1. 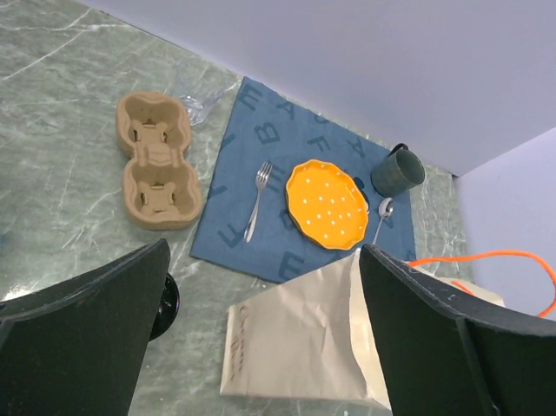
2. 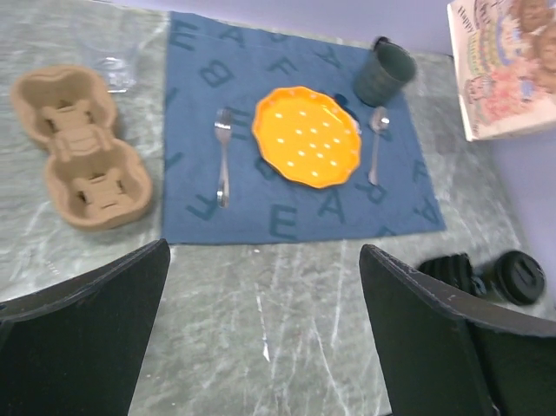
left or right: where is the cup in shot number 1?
right
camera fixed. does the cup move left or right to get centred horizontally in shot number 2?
left
